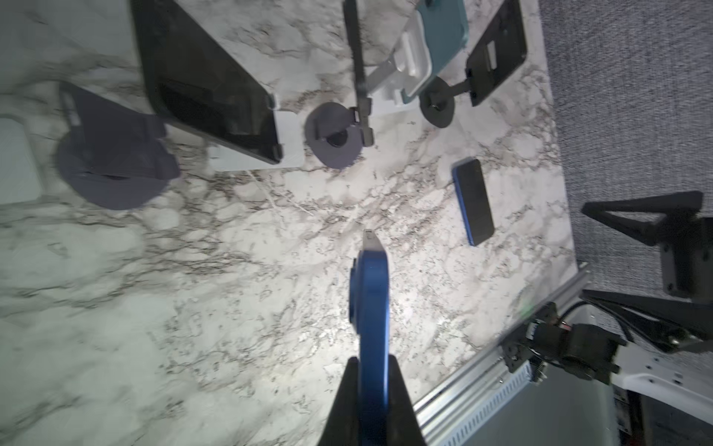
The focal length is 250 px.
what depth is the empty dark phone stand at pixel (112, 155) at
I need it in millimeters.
189 millimeters
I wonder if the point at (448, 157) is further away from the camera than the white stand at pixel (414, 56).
yep
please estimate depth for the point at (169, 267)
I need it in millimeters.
268 millimeters
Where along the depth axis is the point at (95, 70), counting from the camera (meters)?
0.243 meters
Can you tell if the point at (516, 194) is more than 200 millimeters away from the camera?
yep
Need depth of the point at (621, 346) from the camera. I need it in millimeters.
425 millimeters
